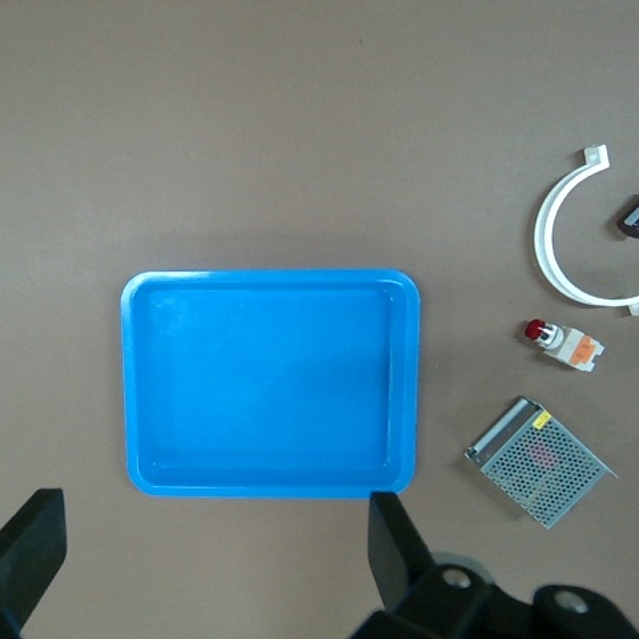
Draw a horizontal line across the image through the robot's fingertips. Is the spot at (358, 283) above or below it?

above

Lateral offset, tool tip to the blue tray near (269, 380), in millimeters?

right by 34 mm

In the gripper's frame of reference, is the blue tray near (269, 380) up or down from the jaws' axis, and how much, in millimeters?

down by 41 mm

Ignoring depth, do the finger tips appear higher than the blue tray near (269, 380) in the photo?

no

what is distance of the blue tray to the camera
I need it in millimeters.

610 mm

